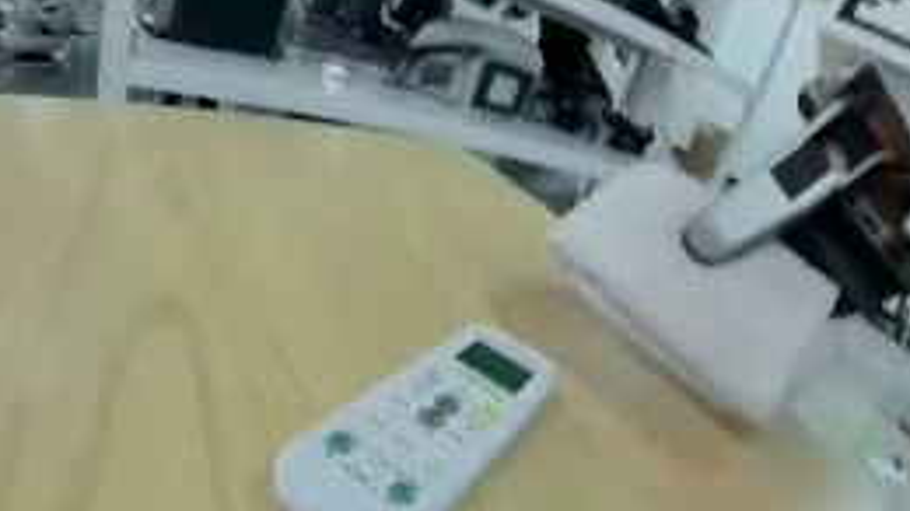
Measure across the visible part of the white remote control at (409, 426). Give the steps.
True size: about 4.9 cm
Edges: (368, 390), (475, 486)
Apparent size = sqrt((475 - 368)^2 + (486 - 390)^2) = 144 px
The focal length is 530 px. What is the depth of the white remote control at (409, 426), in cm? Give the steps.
Distance = focal length * true size / apparent size = 530 * 4.9 / 144 = 18.0 cm
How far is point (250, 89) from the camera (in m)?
1.006
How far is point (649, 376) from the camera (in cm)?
27.9
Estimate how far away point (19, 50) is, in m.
1.818
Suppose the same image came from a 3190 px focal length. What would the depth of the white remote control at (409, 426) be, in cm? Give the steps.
Distance = focal length * true size / apparent size = 3190 * 4.9 / 144 = 108.5 cm
